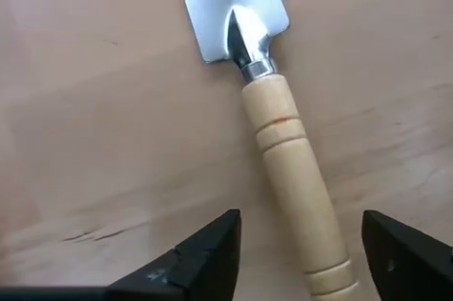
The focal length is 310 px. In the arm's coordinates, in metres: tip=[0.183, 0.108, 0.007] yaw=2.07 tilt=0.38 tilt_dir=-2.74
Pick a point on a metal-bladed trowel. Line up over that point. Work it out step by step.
Metal-bladed trowel: pixel (285, 162)
Going straight down, the gripper lands at: (301, 227)
Gap right in the picture ≈ -0.006 m
Gap up in the picture ≈ 0.023 m
Picture right, in the arm's axes = (cos(yaw), sin(yaw)) = (cos(2.07), sin(2.07)) = (-0.479, 0.878)
Picture up, in the arm's axes = (-sin(yaw), cos(yaw)) = (-0.878, -0.479)
Move = gap right * picture right + gap up * picture up = -0.006 * (-0.479, 0.878) + 0.023 * (-0.878, -0.479) = (-0.017, -0.016) m
New position = tip + move = (0.183, 0.108) + (-0.017, -0.016) = (0.166, 0.092) m
Length of the move = sqrt((-0.017)^2 + (-0.016)^2) = 0.023 m
Lined up before moving (within 0.02 m)? 0.023 >= 0.02, so no
